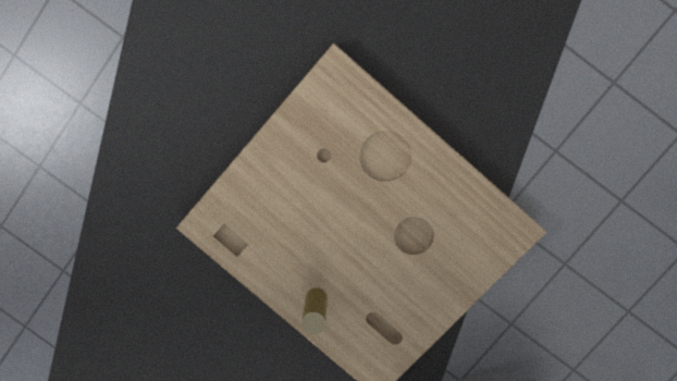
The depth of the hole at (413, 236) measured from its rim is 6 mm.
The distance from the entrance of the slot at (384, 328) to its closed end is 7 mm.
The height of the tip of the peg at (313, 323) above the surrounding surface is 30 mm.
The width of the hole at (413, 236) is 19 mm.
